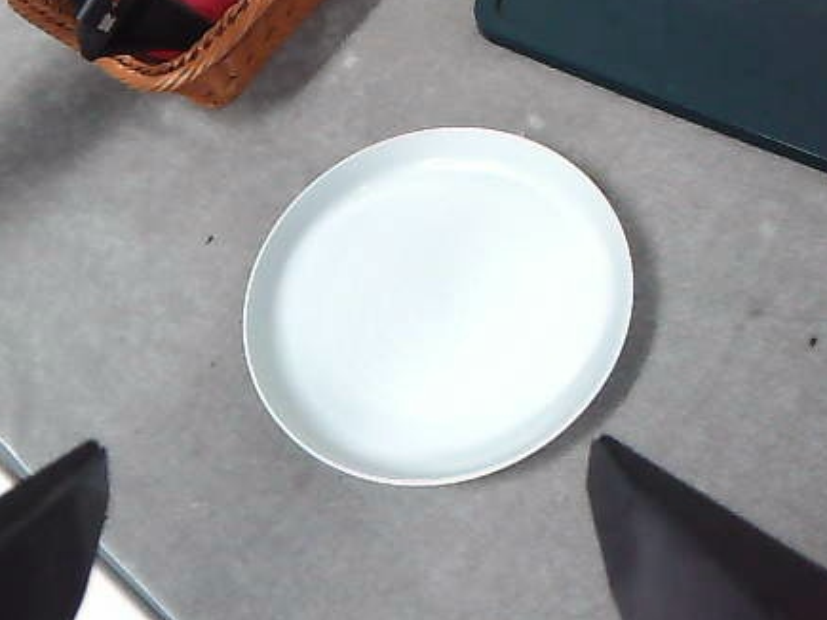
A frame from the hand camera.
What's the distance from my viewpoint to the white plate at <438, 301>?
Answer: about 41.0cm
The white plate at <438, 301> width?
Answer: about 18.3cm
